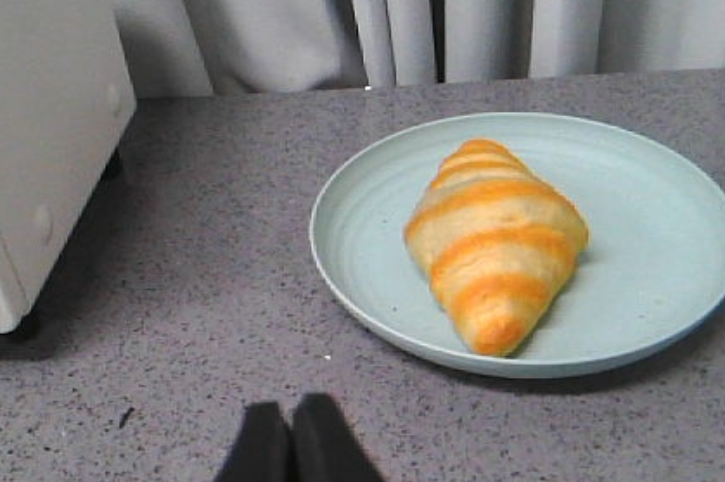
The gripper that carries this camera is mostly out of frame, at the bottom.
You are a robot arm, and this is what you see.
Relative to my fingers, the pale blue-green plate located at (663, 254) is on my right.
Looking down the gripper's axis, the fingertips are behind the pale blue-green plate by 278 mm.
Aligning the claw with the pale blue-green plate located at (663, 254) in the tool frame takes 180 mm to the right and 83 mm down.
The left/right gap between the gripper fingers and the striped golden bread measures 91 mm to the right.
